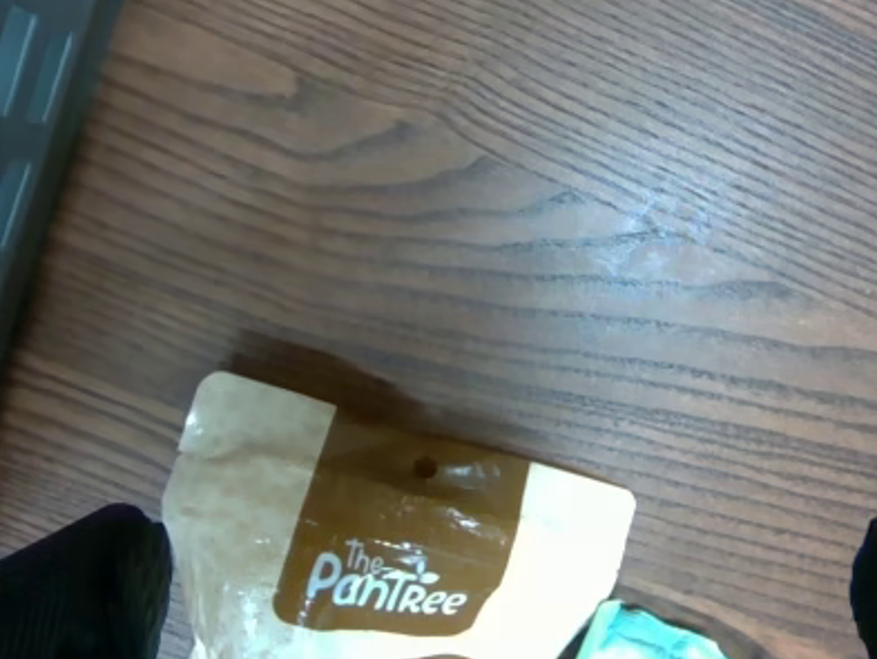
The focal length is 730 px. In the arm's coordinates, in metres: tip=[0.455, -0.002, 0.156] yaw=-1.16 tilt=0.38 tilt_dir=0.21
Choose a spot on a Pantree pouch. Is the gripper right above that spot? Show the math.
Pantree pouch: pixel (398, 557)
Spot straight below the gripper: (464, 351)
Offset right in the picture ~ -0.021 m
Offset up in the picture ~ -0.061 m
Picture right, in the arm's axes = (cos(yaw), sin(yaw)) = (cos(-1.16), sin(-1.16)) = (0.399, -0.917)
Picture up, in the arm's axes = (-sin(yaw), cos(yaw)) = (0.917, 0.399)
Move = offset right * picture right + offset up * picture up = -0.021 * (0.399, -0.917) + (-0.061) * (0.917, 0.399) = (-0.064, -0.005) m
Target = tip + move = (0.455, -0.002) + (-0.064, -0.005) = (0.391, -0.007) m
Length of the move = sqrt((-0.064)**2 + (-0.005)**2) = 0.064 m
Lined up (within 0.02 m)? 0.064 >= 0.02, so no
